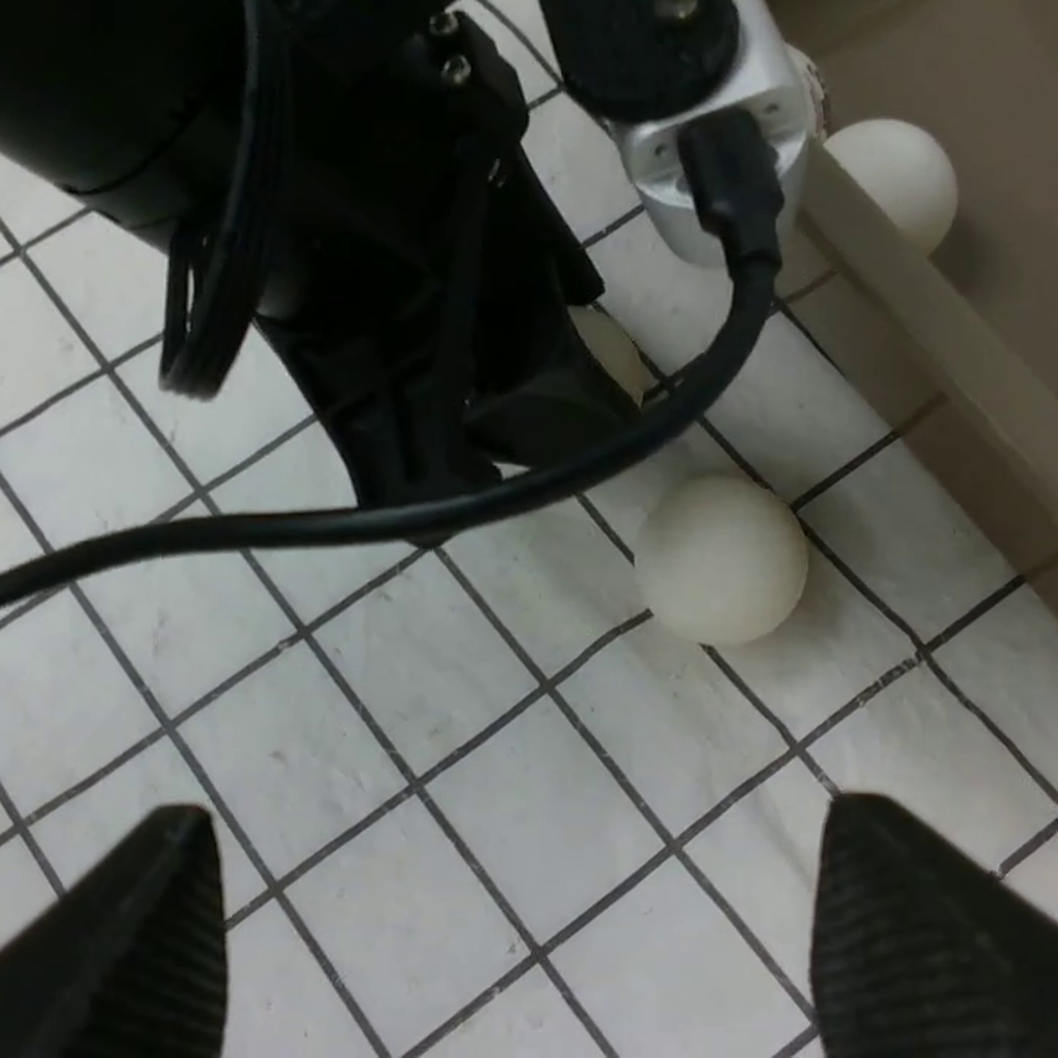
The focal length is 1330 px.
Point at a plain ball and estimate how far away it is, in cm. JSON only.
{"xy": [720, 560], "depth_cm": 30.3}
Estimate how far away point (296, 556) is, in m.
0.338
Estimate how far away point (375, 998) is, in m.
0.296
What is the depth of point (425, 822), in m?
0.311
